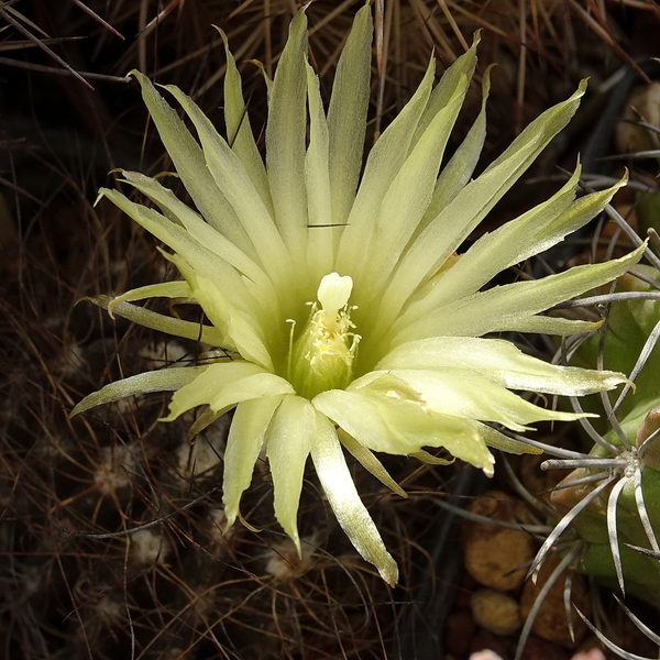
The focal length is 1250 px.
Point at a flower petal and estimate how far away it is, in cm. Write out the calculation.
Position in the image: (288, 140)
Endpoints: (293, 259), (304, 8)
Size in pixels = √((304 − 293)² + (259 − 8)²) = 251 px
True size ≈ 2.5 cm
Distance from the camera = focal length × true size / size in pixels = 1250 × 2.5 / 251 = 12.5 cm
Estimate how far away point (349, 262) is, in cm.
13.3
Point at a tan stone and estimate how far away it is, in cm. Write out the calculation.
Position in the image: (497, 542)
Endpoints: (495, 491), (499, 590)
Size in pixels = √((499 − 495)² + (590 − 491)²) = 99 px
True size ≈ 1.2 cm
Distance from the camera = focal length × true size / size in pixels = 1250 × 1.2 / 99 = 15.2 cm
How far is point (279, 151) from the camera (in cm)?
12.7
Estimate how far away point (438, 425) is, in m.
0.110
